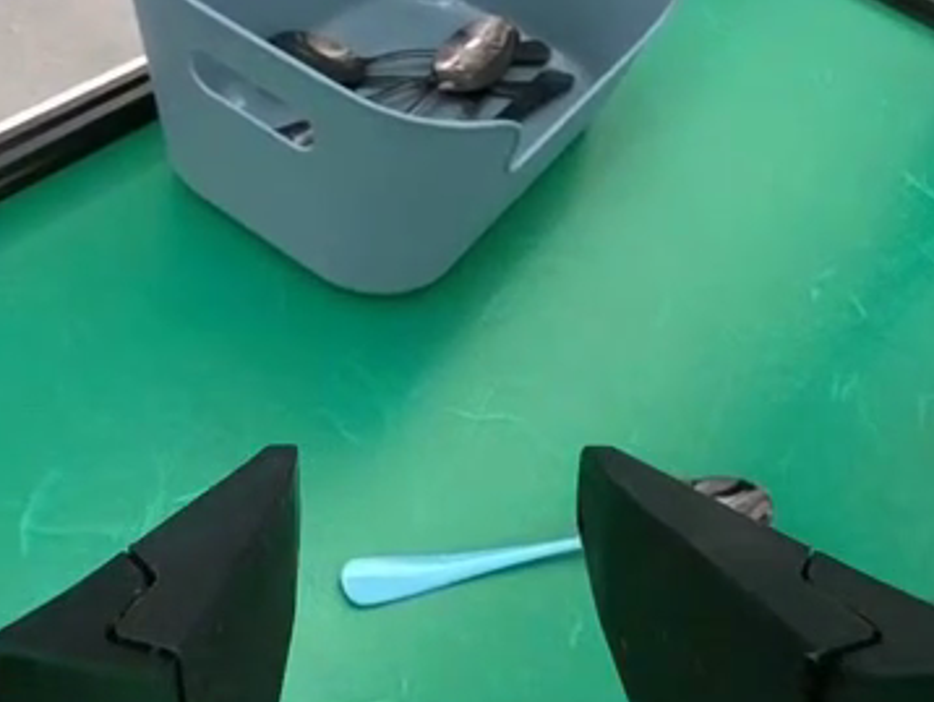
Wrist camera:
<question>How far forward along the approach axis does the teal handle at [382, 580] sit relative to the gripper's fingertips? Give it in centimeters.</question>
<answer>15.6 centimeters ahead.</answer>
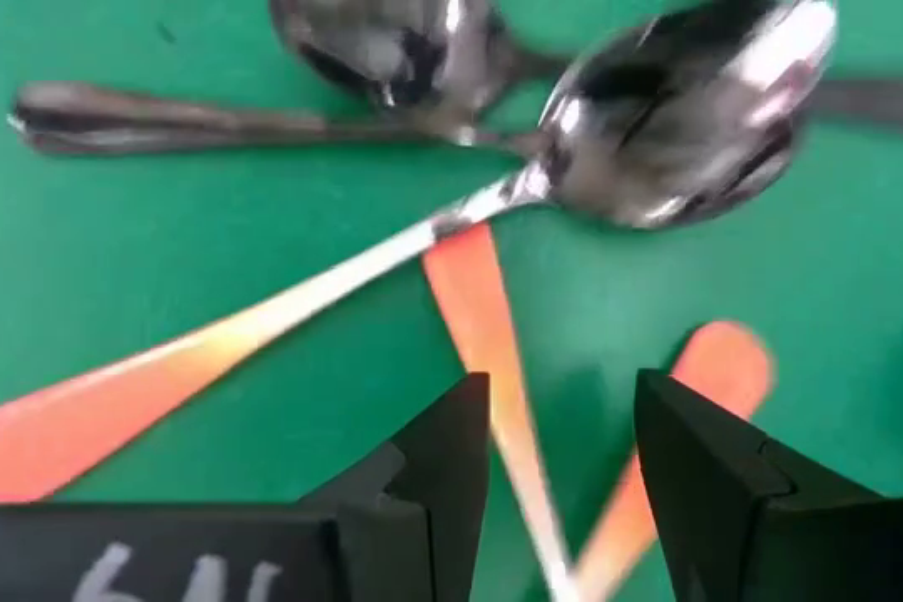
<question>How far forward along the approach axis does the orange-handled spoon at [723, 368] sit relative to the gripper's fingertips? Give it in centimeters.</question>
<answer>2.3 centimeters ahead.</answer>
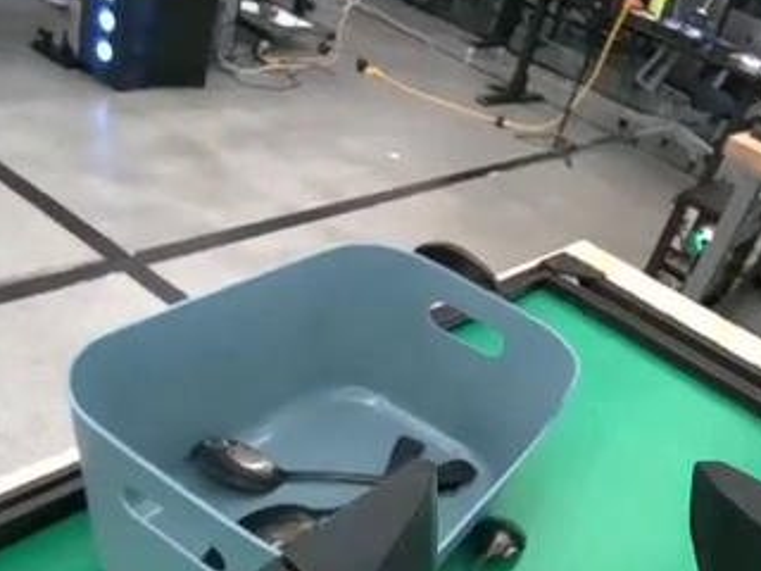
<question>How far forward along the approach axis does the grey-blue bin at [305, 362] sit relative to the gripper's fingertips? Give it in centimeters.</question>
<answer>40.3 centimeters ahead.</answer>
